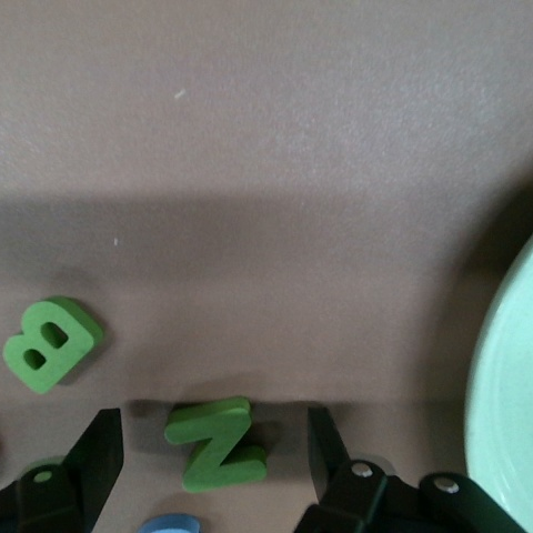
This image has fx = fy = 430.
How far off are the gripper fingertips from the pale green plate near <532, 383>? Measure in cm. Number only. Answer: 11.3
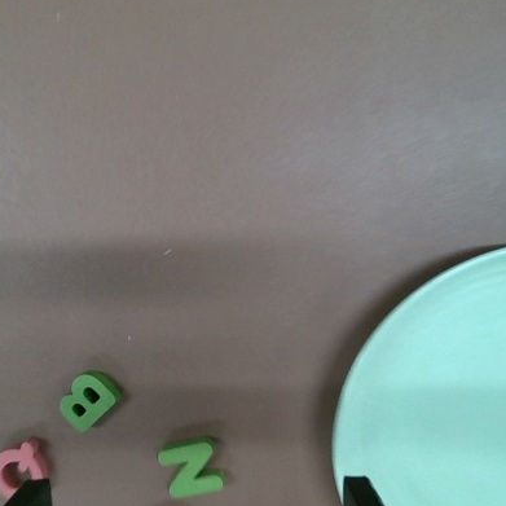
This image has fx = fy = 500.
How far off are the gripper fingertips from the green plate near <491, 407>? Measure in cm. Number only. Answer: 17.5
